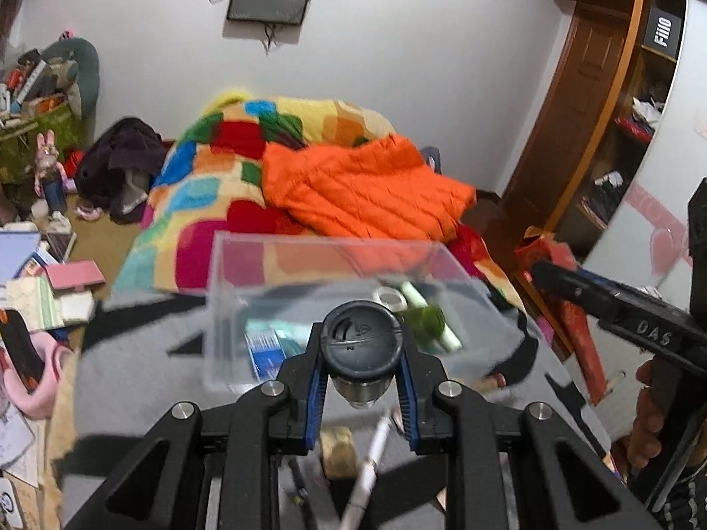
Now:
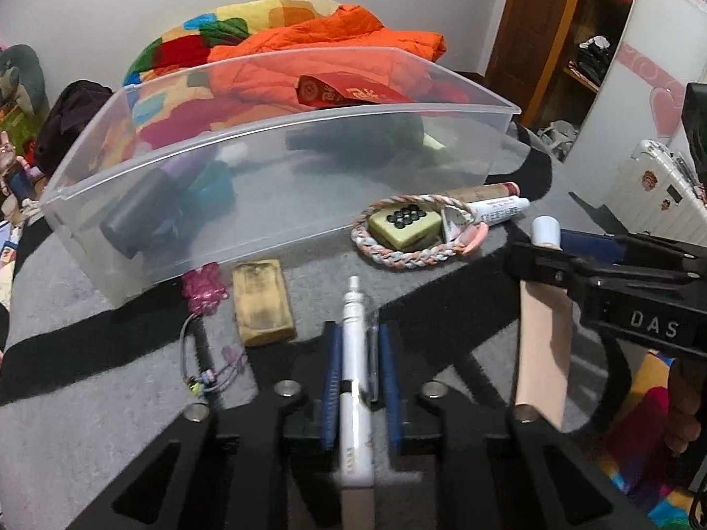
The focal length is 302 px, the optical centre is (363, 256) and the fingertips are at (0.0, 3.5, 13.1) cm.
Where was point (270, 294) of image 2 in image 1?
[346, 453]
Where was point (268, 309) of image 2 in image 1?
[345, 463]
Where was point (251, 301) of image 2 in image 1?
[334, 455]
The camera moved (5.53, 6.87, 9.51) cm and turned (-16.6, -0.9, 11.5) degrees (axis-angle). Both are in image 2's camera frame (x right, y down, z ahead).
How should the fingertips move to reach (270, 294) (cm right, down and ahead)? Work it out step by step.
Same point in image 1: (346, 453)
Lens distortion: too large to triangulate
Depth by eye: about 12.8 cm
Right of the camera: about -4.1 cm
Down from the camera: about 1.7 cm
Offset = (right, down, depth) - fingertips = (-4.1, 1.7, 12.8) - (0.0, 3.5, 13.1) = (-4.1, -1.8, -0.3) cm
Would closing now pinch that exact spot? maybe
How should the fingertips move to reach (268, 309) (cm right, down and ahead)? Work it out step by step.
Same point in image 1: (345, 463)
Lens distortion: too large to triangulate
Depth by eye: about 12.2 cm
Right of the camera: about -4.0 cm
Down from the camera: about 2.3 cm
Offset = (right, down, depth) - fingertips = (-4.0, 2.3, 12.2) - (0.0, 3.5, 13.1) = (-4.0, -1.2, -0.9) cm
Would closing now pinch that exact spot? maybe
